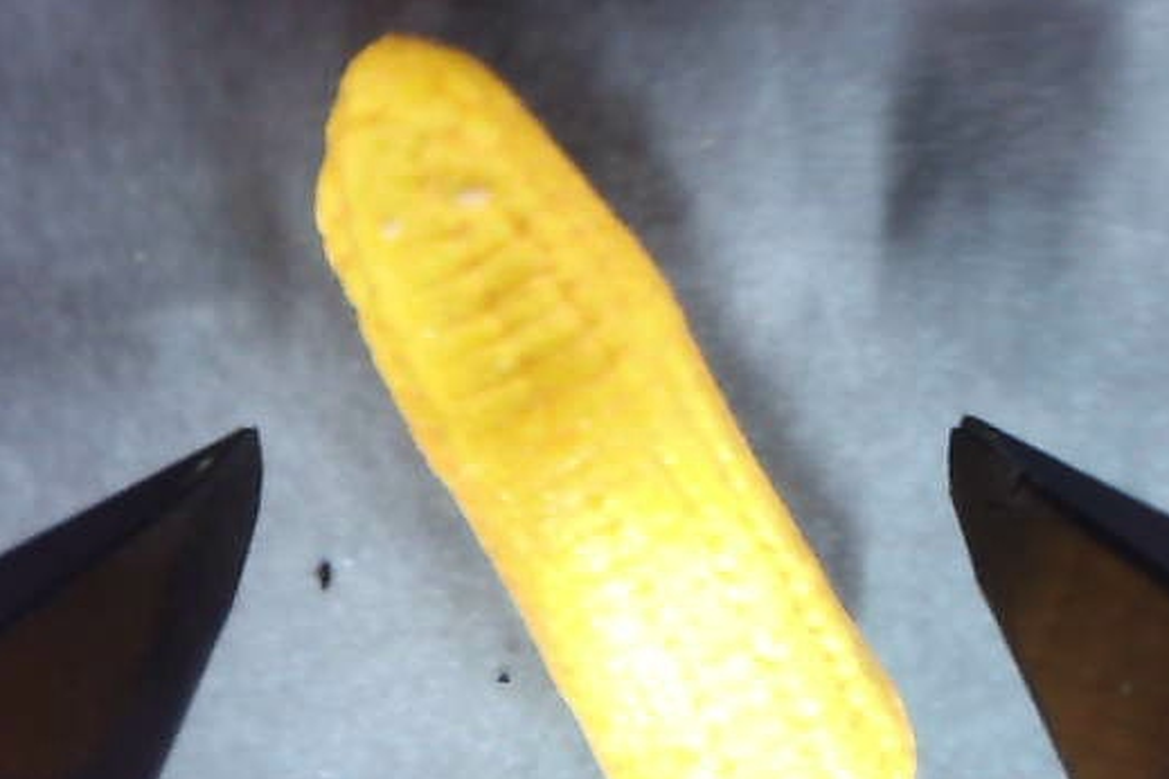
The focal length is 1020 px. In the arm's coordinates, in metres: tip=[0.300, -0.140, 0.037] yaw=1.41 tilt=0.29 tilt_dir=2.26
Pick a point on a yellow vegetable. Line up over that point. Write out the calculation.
Yellow vegetable: pixel (595, 471)
Going straight down, the gripper lands at: (608, 455)
Gap right in the picture: about -0.003 m
Gap up in the picture: about 0.001 m
Picture right, in the arm's axes = (cos(yaw), sin(yaw)) = (cos(1.41), sin(1.41)) = (0.160, 0.987)
Picture up, in the arm's axes = (-sin(yaw), cos(yaw)) = (-0.987, 0.160)
Move = gap right * picture right + gap up * picture up = -0.003 * (0.160, 0.987) + 0.001 * (-0.987, 0.160) = (-0.001, -0.003) m
Target = tip + move = (0.300, -0.140) + (-0.001, -0.003) = (0.299, -0.143) m
Length of the move = sqrt((-0.001)^2 + (-0.003)^2) = 0.003 m
Lined up before the move (within 0.02 m)? 0.003 < 0.02, so yes
